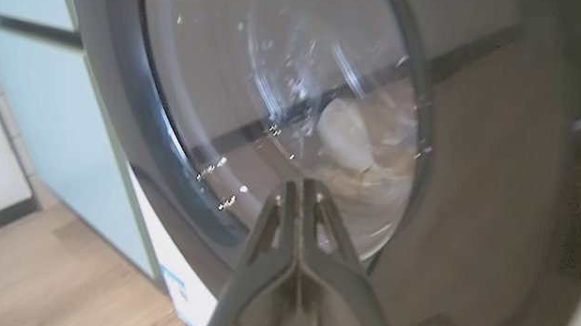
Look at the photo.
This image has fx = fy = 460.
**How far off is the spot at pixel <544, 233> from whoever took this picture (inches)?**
Around 7.2 inches.

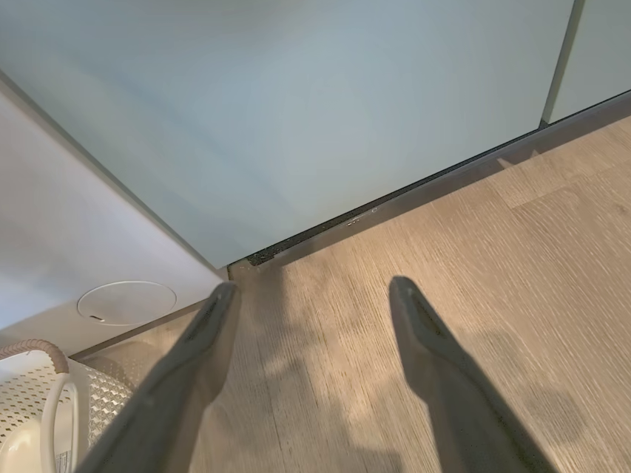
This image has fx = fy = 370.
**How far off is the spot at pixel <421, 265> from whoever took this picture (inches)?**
Around 18.2 inches.

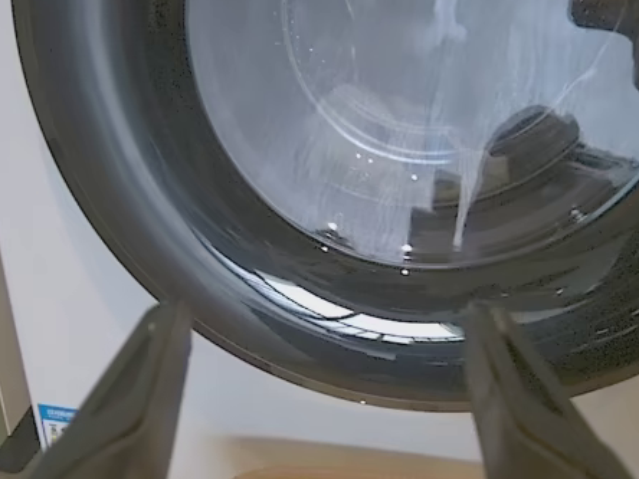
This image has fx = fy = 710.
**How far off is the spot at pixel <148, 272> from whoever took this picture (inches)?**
Around 19.1 inches.

